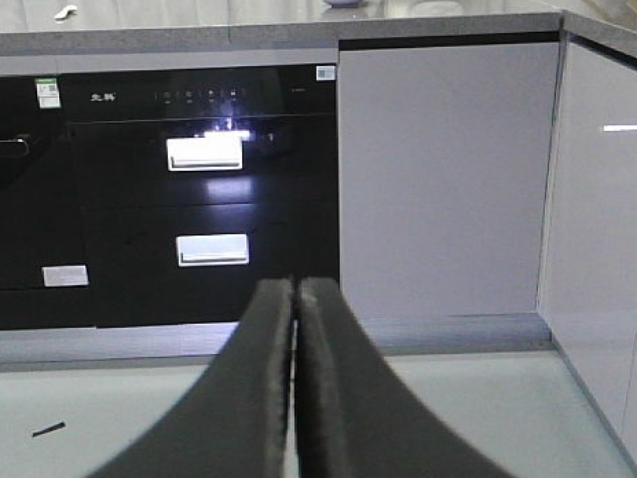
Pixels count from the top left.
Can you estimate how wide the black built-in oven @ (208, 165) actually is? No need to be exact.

about 0.6 metres

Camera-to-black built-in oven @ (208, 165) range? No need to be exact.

about 1.5 metres

